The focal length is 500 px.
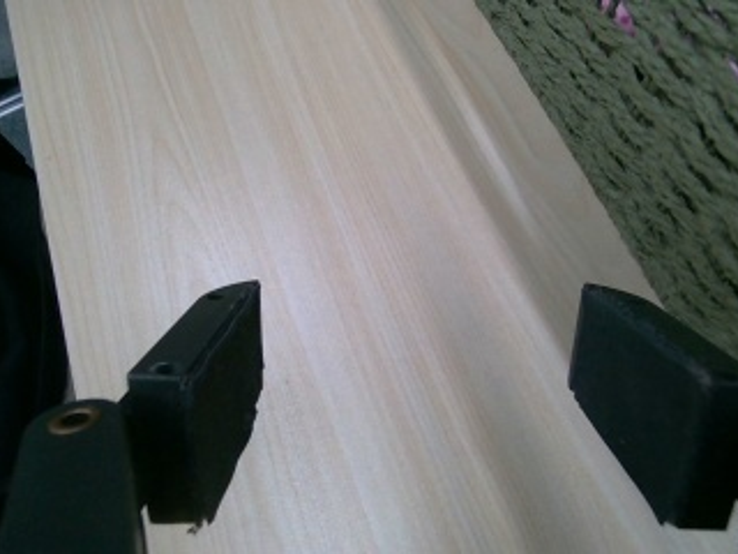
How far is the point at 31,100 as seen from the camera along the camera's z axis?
0.924ft

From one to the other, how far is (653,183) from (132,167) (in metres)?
0.234

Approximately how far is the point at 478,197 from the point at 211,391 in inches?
6.57

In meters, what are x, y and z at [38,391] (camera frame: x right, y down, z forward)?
(-0.198, 0.068, 0.298)

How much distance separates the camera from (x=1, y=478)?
0.912 ft

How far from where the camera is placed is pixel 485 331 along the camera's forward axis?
0.654 feet

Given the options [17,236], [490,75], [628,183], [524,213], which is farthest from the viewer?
[17,236]

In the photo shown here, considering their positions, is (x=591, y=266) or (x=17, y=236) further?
(x=17, y=236)

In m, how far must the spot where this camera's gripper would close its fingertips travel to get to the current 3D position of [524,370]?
0.099

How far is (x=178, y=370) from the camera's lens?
69mm

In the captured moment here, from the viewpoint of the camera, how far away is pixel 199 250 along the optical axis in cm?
23.3

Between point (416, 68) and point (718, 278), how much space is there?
15.8 cm

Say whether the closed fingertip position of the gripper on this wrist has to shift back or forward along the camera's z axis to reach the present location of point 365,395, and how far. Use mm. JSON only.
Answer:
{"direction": "forward", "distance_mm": 88}

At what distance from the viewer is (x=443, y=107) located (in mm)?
232

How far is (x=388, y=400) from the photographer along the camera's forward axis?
7.81 inches

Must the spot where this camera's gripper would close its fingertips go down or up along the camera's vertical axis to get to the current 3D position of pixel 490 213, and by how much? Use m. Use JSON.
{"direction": "up", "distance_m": 0.033}

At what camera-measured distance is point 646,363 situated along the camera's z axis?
77mm

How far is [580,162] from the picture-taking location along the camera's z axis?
0.683 ft

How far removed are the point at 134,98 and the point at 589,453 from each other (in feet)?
0.901

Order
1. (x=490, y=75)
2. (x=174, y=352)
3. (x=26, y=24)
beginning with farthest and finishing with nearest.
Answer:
(x=26, y=24) > (x=490, y=75) > (x=174, y=352)

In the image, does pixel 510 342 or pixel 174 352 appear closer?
pixel 174 352

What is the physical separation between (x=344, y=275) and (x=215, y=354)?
0.142 m

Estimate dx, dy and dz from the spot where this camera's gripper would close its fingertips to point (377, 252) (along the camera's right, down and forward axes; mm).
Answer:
(-5, -17, 105)

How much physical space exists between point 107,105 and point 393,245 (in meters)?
0.180

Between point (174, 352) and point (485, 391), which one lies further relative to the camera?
point (485, 391)

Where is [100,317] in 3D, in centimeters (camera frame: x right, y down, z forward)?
(-12.5, 1.9, 23.3)

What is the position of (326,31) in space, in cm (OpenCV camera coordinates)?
(-2.2, -12.7, 25.7)
